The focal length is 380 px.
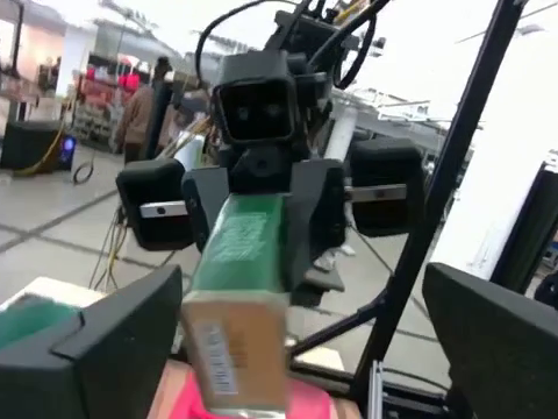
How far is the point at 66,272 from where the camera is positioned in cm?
257.8

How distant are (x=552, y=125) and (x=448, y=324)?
484.2 centimetres

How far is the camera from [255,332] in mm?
117

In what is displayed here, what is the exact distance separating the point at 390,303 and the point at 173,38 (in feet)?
16.31

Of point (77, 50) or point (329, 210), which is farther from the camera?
point (77, 50)

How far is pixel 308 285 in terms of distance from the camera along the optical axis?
125.5cm

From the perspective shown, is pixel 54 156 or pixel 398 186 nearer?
pixel 398 186

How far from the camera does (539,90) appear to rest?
389.9cm

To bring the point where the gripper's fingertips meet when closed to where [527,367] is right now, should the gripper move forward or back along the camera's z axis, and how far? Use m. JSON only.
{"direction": "back", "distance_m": 0.039}

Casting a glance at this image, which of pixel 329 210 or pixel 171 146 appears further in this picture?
pixel 171 146

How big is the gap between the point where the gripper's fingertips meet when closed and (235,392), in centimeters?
5.1

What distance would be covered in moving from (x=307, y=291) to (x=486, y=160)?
3.73 meters

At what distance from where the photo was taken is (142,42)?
483.1 cm

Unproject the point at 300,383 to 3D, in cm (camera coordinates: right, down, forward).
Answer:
(4.1, 33.5, 72.3)

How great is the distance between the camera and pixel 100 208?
393.1 centimetres

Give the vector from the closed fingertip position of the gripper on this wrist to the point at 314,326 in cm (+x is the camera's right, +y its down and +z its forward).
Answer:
(24.8, 83.0, 262.9)

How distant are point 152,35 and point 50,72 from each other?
4.552 ft

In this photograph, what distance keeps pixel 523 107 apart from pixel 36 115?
5548mm

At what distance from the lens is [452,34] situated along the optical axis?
4.58 meters

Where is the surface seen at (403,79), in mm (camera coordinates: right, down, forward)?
(1585, -1648, 4827)

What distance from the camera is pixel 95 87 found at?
4.96 meters

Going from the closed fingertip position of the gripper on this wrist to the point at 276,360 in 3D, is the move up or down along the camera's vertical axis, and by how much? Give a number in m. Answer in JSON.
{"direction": "down", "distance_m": 0.029}

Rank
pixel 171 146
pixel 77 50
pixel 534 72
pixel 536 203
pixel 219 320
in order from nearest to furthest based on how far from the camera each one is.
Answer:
pixel 219 320 < pixel 171 146 < pixel 534 72 < pixel 536 203 < pixel 77 50

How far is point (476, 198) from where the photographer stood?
4.29 metres

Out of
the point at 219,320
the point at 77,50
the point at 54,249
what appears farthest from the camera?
the point at 77,50

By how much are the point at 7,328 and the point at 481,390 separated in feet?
2.27

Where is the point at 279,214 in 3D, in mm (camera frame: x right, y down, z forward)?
(0, 2, 155)
